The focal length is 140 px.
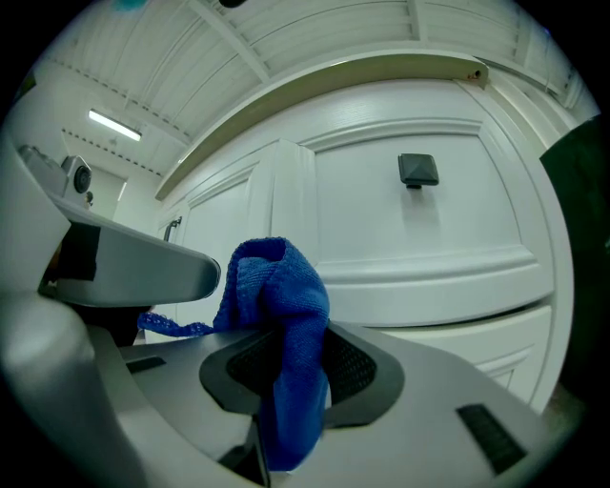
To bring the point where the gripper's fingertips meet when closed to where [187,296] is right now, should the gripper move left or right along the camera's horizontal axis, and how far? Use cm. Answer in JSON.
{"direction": "left", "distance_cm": 4.9}

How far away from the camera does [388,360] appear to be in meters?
0.043

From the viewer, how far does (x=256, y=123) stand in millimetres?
216

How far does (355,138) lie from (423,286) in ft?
0.492

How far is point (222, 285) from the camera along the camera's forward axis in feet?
0.550

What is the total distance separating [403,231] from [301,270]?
0.084 meters

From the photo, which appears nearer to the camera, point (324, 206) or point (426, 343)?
point (426, 343)

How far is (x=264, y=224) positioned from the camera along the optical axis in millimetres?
149

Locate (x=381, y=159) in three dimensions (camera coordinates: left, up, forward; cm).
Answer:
(-7.2, 8.4, 11.3)

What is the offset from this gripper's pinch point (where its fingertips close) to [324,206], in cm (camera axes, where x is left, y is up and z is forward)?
(-2.5, 9.2, 2.1)

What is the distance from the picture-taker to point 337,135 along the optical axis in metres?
0.129

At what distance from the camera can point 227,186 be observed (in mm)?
205

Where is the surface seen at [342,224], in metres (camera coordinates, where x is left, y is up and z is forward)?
(-0.032, 0.021, 0.119)

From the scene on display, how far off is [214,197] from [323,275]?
23.2cm

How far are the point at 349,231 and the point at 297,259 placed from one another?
0.055m

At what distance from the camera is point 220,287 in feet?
0.554

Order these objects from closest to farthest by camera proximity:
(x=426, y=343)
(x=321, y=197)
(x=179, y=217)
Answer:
(x=426, y=343) < (x=321, y=197) < (x=179, y=217)

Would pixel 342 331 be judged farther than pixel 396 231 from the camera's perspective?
No

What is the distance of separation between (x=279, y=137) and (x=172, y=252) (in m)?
0.203

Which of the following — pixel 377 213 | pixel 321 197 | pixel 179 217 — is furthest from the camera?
pixel 179 217

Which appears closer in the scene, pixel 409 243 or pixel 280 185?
pixel 409 243

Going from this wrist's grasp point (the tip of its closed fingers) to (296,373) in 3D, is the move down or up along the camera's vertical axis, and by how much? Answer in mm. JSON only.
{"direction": "down", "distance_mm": 28}

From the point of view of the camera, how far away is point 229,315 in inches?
3.12

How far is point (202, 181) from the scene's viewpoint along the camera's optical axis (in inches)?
10.09

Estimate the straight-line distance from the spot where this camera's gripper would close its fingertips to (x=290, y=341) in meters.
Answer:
0.026

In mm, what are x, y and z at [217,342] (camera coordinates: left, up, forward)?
(42, -45, 55)

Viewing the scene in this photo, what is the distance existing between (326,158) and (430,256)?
0.434ft
